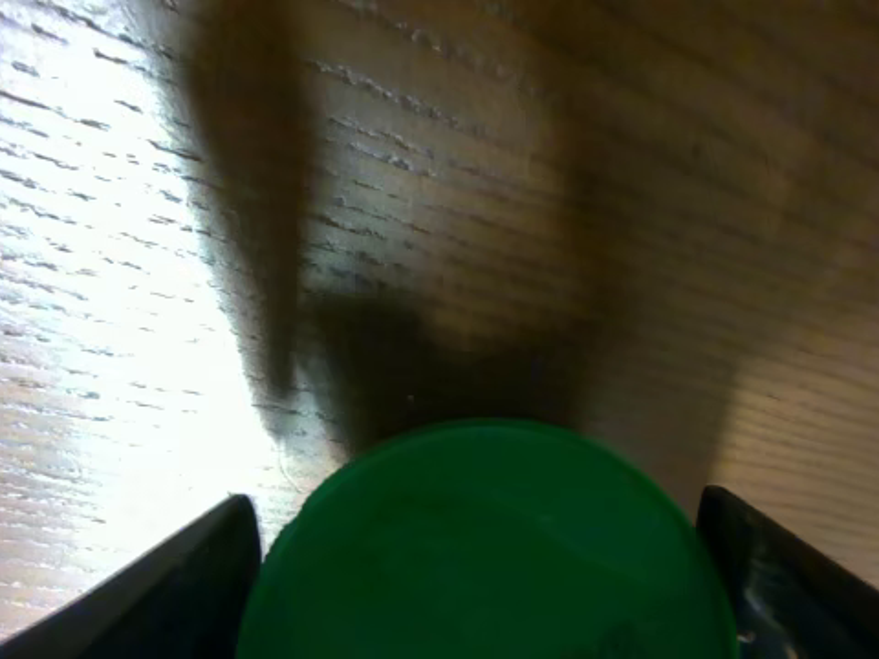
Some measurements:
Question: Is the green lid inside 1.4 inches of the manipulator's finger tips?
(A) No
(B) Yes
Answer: B

